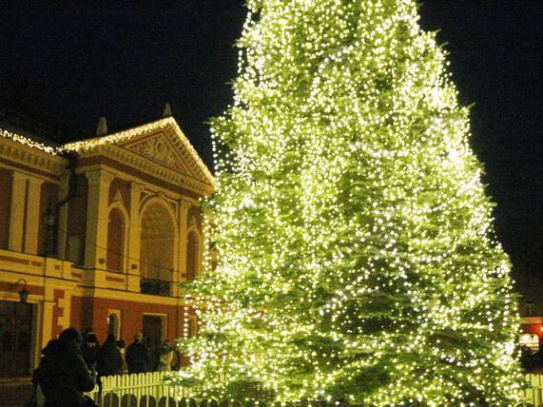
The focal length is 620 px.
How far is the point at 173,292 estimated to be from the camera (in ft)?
102

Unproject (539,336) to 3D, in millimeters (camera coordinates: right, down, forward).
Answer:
(23714, 11767, 55100)

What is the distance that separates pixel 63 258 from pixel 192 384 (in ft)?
61.3

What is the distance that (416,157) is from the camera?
943cm

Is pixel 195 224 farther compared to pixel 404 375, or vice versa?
pixel 195 224

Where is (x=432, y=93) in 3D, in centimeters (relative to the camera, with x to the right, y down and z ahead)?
(263, -179, 1035)

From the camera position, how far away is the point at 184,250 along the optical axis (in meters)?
32.5

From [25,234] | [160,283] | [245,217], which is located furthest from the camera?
[160,283]

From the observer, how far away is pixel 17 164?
25405 millimetres

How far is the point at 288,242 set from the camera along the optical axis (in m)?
9.41

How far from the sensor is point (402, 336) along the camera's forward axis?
333 inches

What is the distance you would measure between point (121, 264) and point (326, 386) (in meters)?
21.5

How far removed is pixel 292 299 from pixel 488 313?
9.50 ft

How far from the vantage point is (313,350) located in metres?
8.87

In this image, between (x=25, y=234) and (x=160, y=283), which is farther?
(x=160, y=283)

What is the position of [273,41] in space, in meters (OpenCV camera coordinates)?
(0.03, -2.72, 10.62)

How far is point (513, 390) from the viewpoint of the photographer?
9.21m

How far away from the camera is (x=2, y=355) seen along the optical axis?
71.9 ft

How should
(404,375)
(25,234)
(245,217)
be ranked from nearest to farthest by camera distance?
(404,375), (245,217), (25,234)

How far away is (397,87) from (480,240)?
2701 millimetres

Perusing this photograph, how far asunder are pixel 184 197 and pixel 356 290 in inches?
976

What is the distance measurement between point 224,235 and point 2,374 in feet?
50.4
